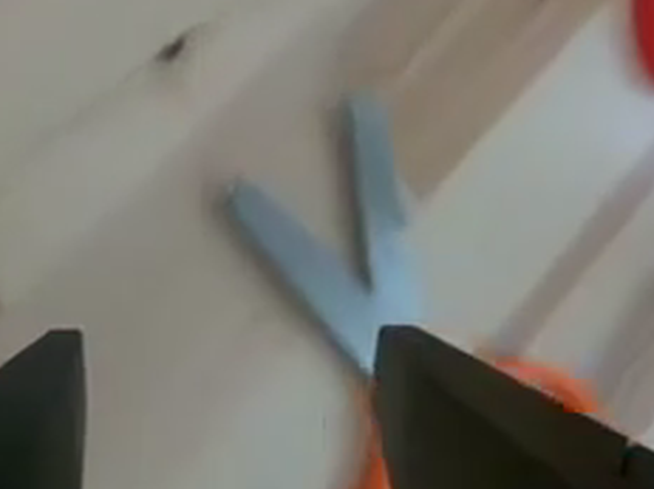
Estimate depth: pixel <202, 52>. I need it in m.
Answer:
~0.156m
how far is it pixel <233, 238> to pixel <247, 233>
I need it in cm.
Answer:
~0.3cm
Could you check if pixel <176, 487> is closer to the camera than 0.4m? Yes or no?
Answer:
yes
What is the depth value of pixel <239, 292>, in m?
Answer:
~0.165m
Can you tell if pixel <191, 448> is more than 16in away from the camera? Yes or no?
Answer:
no
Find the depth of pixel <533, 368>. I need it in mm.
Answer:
~210mm
